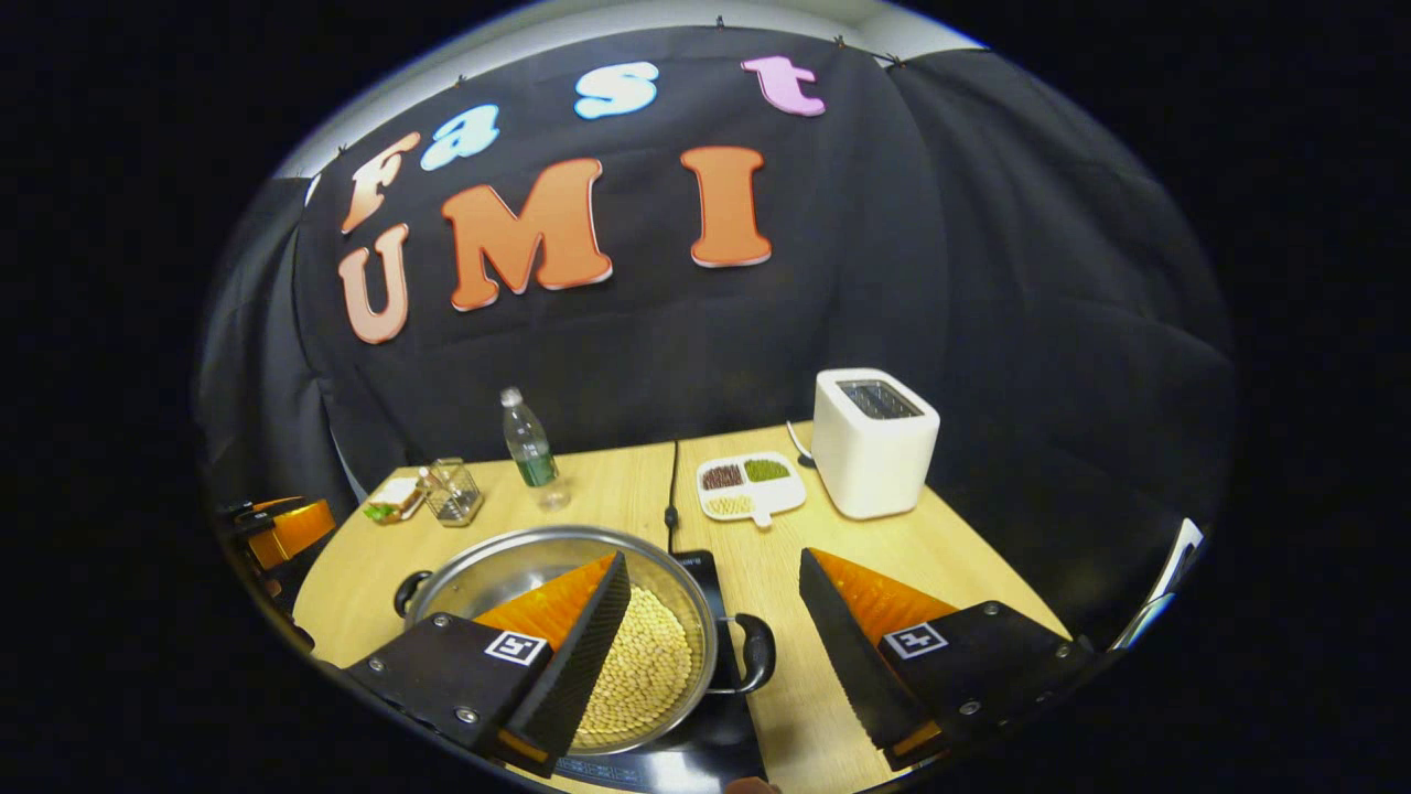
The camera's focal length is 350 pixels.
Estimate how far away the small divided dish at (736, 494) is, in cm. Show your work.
Actual size ≈ 16.5 cm
Edges: (699, 499), (803, 483)
Size in the image = √((803 − 699)² + (499 − 483)²) = 105 px
Distance = focal length × actual size ÷ size in the image = 350 × 16.5 ÷ 105 = 55.0 cm
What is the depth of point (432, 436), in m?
0.73
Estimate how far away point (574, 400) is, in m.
0.75
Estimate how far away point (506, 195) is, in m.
0.52
